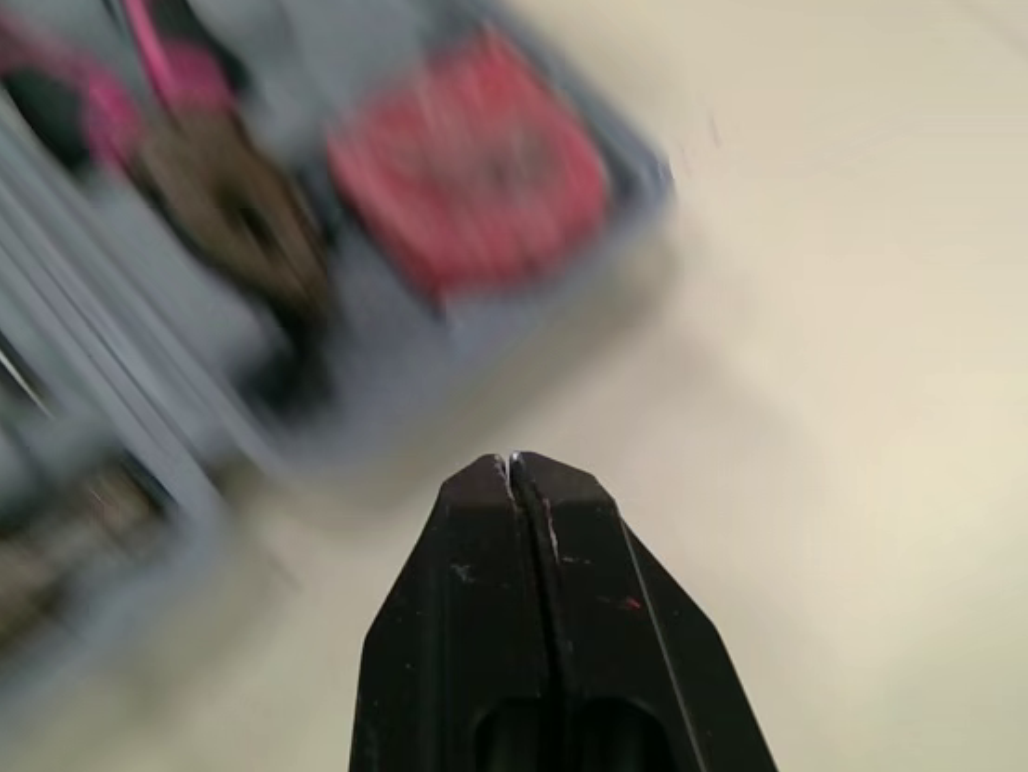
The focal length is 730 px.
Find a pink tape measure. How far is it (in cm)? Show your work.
Position in the image: (473, 173)
Opposite edges: (405, 83), (546, 272)
Span in pixels = sqrt((546 - 405)**2 + (272 - 83)**2) = 236 px
True span ~ 5.0 cm
Depth = focal length * true span / span in pixels = 730 * 5.0 / 236 = 15.5 cm
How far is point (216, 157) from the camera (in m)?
0.145
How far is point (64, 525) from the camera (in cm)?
12.7
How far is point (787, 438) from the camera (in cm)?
15.4
